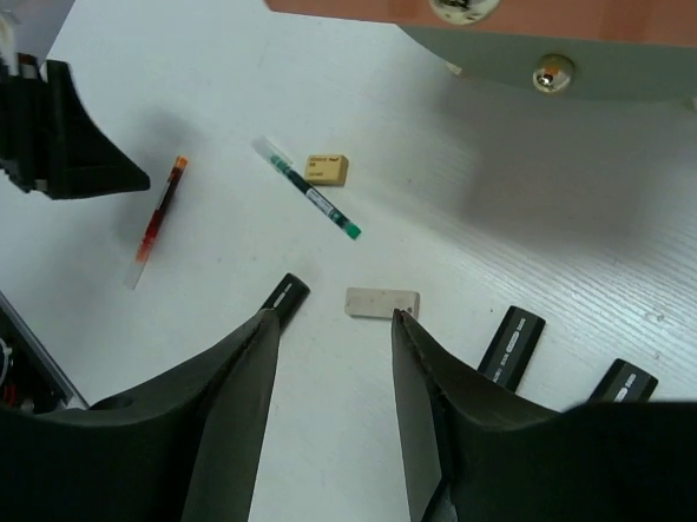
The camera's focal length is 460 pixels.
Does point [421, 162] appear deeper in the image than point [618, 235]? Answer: Yep
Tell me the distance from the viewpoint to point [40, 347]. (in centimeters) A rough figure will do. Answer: 52 centimetres
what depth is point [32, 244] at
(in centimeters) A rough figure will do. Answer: 57 centimetres
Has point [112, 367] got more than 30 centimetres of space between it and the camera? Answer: Yep
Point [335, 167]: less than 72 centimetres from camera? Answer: Yep
